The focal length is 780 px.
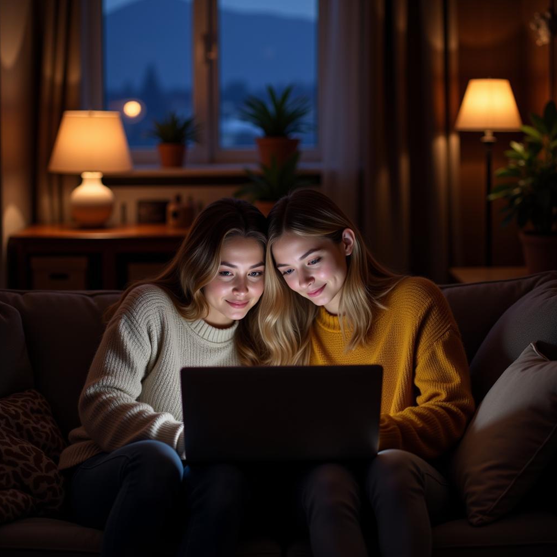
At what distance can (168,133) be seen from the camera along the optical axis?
4283 millimetres

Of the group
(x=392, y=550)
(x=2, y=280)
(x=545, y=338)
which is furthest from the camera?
(x=2, y=280)

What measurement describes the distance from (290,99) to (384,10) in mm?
784

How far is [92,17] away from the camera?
4.40 meters

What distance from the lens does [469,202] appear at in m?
4.45

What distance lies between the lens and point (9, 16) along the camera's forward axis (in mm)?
3633

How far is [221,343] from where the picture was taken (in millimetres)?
1950

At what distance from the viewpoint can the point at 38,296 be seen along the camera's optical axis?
2080 millimetres

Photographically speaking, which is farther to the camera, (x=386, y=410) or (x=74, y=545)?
(x=386, y=410)

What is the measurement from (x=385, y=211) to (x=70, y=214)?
67.4 inches

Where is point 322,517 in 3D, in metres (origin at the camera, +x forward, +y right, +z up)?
(1.44, 0.08, -0.44)

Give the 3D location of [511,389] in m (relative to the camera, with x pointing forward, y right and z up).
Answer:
(1.62, 0.49, -0.23)

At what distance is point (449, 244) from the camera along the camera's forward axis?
14.2ft

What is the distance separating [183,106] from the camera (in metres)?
4.58

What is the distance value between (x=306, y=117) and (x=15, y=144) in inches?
66.3

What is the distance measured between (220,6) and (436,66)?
51.6 inches

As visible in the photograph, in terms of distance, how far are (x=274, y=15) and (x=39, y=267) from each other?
2.05m

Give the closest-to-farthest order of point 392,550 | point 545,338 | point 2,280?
point 392,550
point 545,338
point 2,280

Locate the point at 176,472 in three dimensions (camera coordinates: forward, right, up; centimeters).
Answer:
(154, -20, -38)

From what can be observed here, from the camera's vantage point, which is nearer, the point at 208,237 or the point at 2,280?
the point at 208,237

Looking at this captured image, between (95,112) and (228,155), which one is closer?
(95,112)

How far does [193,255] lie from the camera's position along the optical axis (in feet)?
6.13

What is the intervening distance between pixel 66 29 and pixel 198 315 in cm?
275
